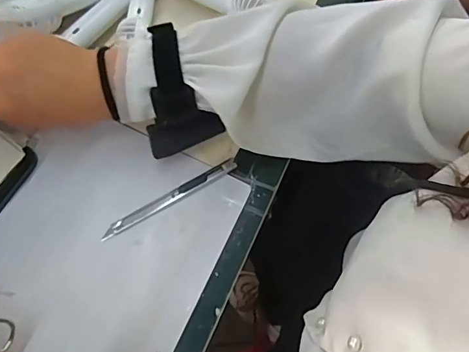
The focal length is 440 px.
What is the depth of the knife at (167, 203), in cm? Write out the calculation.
Edge pixels: (102, 236), (235, 162)
True size parallel to the image plane ≈ 14.0 cm
Apparent size = √((235 − 102)² + (236 − 162)²) = 152 px
Distance from the camera = focal length × true size ÷ apparent size = 440 × 14.0 ÷ 152 = 40.5 cm
